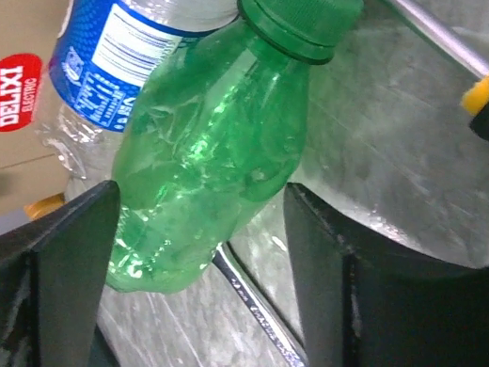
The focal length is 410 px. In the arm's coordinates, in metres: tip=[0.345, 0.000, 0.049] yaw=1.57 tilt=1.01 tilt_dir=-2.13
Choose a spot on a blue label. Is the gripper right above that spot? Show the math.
Blue label: pixel (113, 44)
Spot straight below the gripper: (203, 190)
Gap right in the picture ≈ -0.033 m
Gap up in the picture ≈ 0.050 m
Picture right, in the arm's axes = (cos(yaw), sin(yaw)) = (cos(1.57), sin(1.57)) = (0.001, 1.000)
Picture up, in the arm's axes = (-sin(yaw), cos(yaw)) = (-1.000, 0.001)
Move = gap right * picture right + gap up * picture up = -0.033 * (0.001, 1.000) + 0.050 * (-1.000, 0.001) = (-0.050, -0.033) m
Target = tip + move = (0.345, 0.000) + (-0.050, -0.033) = (0.295, -0.033) m
Length of the move = sqrt((-0.050)^2 + (-0.033)^2) = 0.060 m
Lined up (within 0.02 m)? 0.060 >= 0.02, so no
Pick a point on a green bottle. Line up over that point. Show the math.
Green bottle: pixel (207, 159)
Spot straight below the gripper: (203, 190)
Gap right in the picture ≈ 0.020 m
Gap up in the picture ≈ 0.024 m
Picture right, in the arm's axes = (cos(yaw), sin(yaw)) = (cos(1.57), sin(1.57)) = (0.001, 1.000)
Picture up, in the arm's axes = (-sin(yaw), cos(yaw)) = (-1.000, 0.001)
Move = gap right * picture right + gap up * picture up = 0.020 * (0.001, 1.000) + 0.024 * (-1.000, 0.001) = (-0.024, 0.020) m
Target = tip + move = (0.345, 0.000) + (-0.024, 0.020) = (0.321, 0.020) m
Length of the move = sqrt((-0.024)^2 + 0.020^2) = 0.031 m
Lined up to begin with (within 0.02 m)? 0.031 >= 0.02, so no
